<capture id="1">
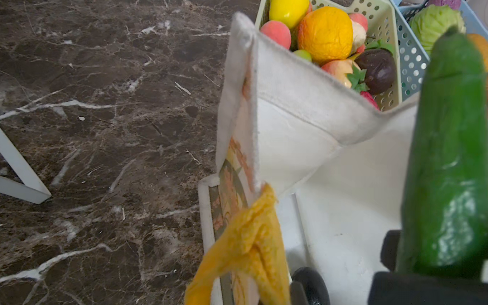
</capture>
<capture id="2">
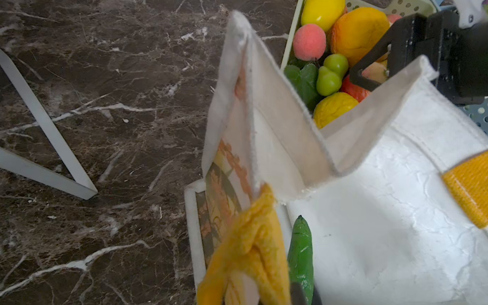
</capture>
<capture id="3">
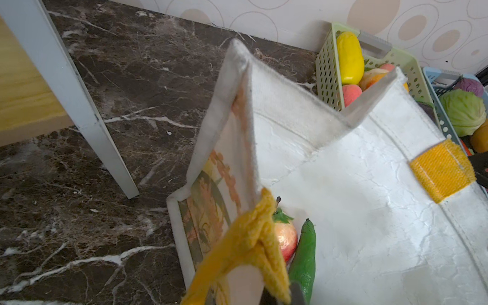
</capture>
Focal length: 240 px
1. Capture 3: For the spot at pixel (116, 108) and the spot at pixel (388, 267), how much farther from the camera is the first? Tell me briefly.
Roughly 0.141 m farther from the camera.
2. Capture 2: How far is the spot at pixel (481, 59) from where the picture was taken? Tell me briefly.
Close to 0.163 m.
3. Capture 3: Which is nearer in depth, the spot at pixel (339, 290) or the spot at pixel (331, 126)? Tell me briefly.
Should be the spot at pixel (331, 126).
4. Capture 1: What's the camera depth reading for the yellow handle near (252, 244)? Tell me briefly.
Roughly 0.076 m.
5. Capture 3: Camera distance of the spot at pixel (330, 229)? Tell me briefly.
Approximately 0.231 m.
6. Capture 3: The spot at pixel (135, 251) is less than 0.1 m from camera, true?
No.
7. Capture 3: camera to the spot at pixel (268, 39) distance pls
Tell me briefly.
Estimated at 0.508 m.
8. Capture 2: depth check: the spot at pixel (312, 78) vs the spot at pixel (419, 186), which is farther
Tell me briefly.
The spot at pixel (312, 78), it's more distant.
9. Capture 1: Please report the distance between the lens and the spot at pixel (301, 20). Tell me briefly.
Depth: 0.328 m.
